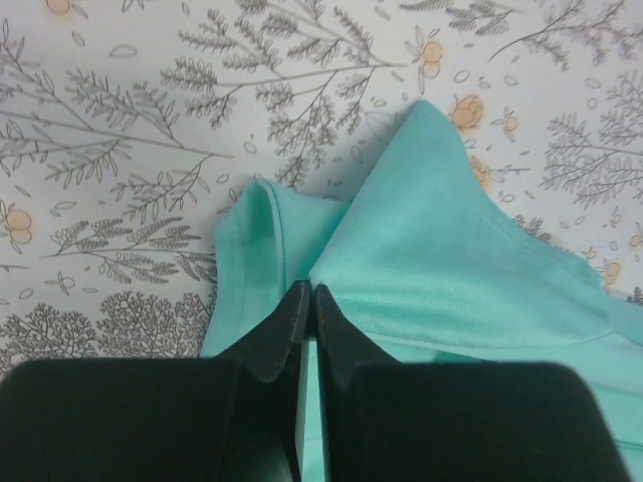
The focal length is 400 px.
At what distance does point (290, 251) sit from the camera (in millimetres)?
184

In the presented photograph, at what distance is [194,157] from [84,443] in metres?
0.18

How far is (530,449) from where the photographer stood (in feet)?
0.09

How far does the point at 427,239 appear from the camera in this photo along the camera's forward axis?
0.20 m

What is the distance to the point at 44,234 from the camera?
0.19 metres

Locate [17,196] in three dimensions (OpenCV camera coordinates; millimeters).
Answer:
(-138, -22, 181)

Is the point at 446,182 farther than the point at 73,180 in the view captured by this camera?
Yes

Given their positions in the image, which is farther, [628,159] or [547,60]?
[628,159]

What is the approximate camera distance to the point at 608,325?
252mm

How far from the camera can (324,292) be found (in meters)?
0.13

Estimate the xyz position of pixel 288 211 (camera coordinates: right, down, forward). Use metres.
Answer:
(-0.012, -0.016, 0.190)

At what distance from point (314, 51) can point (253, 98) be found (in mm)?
38

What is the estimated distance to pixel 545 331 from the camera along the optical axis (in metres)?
0.23

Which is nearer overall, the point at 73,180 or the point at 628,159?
the point at 73,180

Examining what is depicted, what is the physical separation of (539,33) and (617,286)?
0.610 ft

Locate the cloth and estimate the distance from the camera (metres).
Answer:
(442,252), 0.203 metres

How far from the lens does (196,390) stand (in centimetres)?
3.1

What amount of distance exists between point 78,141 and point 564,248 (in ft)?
0.95
